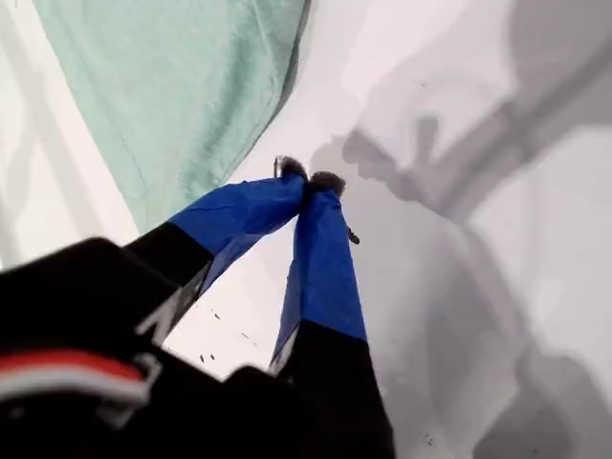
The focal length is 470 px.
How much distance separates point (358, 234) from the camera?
0.657ft

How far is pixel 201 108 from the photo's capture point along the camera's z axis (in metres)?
0.237

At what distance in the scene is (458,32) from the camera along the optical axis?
0.160m

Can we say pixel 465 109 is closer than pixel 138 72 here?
Yes

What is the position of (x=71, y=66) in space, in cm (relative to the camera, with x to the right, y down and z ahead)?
(-15.3, -10.8, 31.2)

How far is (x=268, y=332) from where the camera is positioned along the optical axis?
246mm

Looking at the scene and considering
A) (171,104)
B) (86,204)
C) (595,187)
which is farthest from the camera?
(86,204)

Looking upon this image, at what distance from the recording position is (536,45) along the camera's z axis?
14.7cm

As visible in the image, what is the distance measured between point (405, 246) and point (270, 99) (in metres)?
0.088

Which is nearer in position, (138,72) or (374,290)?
(374,290)

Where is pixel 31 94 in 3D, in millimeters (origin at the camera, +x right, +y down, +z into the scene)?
(-205, -102, 357)

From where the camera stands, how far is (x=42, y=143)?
36.1 centimetres

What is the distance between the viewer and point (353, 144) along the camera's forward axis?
0.635 feet

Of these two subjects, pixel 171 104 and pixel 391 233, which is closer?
pixel 391 233

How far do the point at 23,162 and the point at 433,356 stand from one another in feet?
1.183

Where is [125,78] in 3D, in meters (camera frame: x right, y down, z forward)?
(-0.103, -0.088, 0.276)

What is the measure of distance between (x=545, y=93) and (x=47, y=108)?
1.089 feet

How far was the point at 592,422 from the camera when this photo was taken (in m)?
0.157

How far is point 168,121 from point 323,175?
104 mm

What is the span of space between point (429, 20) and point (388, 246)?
85 mm

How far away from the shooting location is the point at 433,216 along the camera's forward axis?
7.01 inches

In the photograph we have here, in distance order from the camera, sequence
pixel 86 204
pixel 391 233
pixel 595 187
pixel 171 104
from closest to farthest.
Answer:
pixel 595 187, pixel 391 233, pixel 171 104, pixel 86 204

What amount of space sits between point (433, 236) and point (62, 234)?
0.303 meters
